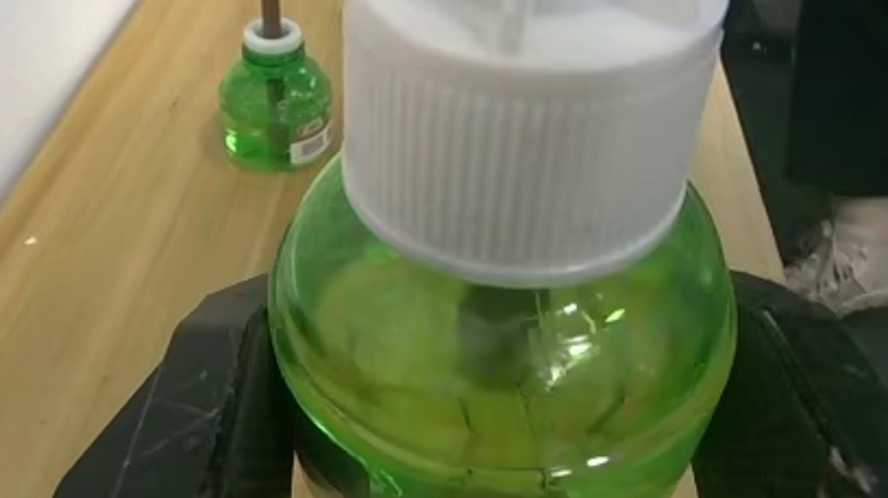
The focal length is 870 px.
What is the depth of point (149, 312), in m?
0.268
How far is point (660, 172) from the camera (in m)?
0.061
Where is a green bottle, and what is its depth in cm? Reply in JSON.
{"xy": [503, 399], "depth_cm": 6.5}
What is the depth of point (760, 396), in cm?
7.3
